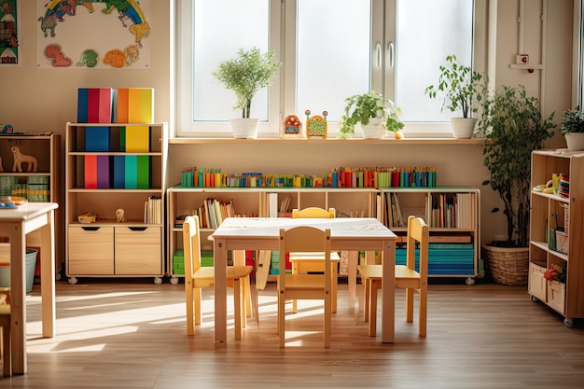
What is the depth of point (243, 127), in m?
6.566
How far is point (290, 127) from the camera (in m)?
6.605
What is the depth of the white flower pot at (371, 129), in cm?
655.5
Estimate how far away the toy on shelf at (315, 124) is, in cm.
659.8
